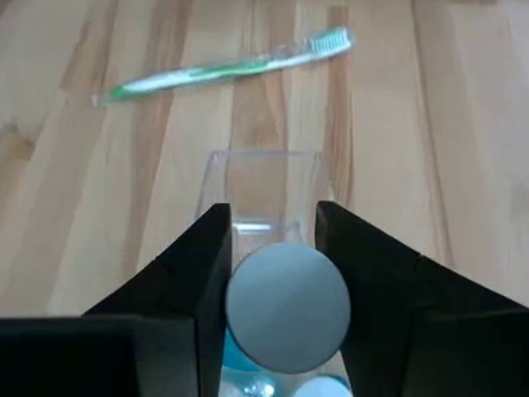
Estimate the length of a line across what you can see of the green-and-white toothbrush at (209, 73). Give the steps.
Real size ~ 20.4 cm
Edges: (95, 103), (352, 37)
Size in pixels = sqrt((352 - 95)**2 + (103 - 37)**2) = 265 px
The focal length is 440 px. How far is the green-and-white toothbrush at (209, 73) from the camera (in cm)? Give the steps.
Depth = focal length * real size / size in pixels = 440 * 20.4 / 265 = 33.9 cm
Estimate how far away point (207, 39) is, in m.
0.35
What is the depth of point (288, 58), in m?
0.34
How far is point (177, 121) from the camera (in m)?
0.31
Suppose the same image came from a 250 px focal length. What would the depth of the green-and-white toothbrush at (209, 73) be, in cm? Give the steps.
Depth = focal length * real size / size in pixels = 250 * 20.4 / 265 = 19.2 cm
